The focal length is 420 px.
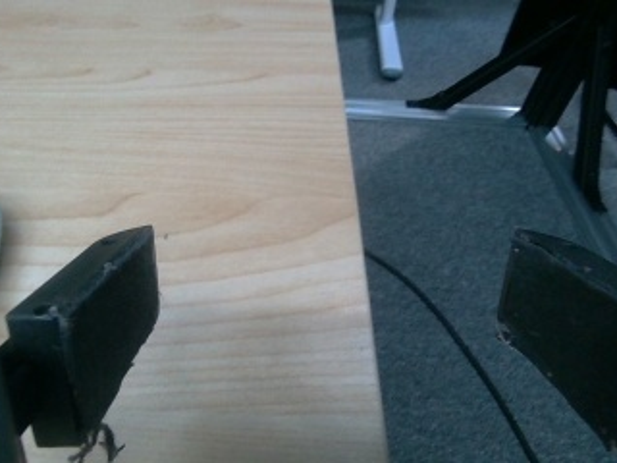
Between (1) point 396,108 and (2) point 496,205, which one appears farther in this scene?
(1) point 396,108

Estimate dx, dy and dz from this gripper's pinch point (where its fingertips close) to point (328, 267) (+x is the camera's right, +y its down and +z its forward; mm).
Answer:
(4, 7, 43)

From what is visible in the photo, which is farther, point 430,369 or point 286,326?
point 430,369

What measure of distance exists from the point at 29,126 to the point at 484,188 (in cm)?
103.6

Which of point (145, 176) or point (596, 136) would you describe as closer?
point (145, 176)

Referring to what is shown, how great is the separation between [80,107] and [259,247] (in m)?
0.131

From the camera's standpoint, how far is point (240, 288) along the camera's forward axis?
14.6 cm

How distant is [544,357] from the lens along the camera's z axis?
83mm

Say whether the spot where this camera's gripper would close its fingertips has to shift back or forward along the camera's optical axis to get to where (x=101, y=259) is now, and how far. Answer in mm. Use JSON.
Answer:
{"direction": "back", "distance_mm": 37}

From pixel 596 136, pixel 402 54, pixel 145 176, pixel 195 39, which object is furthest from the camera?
pixel 402 54

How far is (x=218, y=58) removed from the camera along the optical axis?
0.817 ft

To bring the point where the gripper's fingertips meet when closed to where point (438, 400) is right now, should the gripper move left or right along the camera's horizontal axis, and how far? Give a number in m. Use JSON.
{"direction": "right", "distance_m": 0.224}

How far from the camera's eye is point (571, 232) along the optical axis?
38.64 inches

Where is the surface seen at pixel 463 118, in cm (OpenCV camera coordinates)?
(44.1, -32.2, 121.6)

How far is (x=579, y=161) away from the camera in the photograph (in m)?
0.984

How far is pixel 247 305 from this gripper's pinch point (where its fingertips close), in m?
0.043

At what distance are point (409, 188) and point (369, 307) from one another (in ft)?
3.058

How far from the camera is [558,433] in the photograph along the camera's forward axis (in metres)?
0.700

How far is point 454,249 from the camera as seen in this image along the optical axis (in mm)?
926

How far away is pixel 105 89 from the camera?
22.0 cm

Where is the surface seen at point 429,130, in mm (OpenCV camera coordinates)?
(337, -285, 1196)

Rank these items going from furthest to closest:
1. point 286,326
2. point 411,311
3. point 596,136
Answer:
1. point 596,136
2. point 411,311
3. point 286,326

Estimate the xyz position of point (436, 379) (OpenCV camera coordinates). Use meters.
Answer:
(0.230, 0.266, 0.765)

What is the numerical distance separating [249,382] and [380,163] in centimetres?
101.4

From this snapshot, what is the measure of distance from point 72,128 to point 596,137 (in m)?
1.067

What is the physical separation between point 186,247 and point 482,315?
790 millimetres

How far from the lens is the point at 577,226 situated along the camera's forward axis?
99.3cm
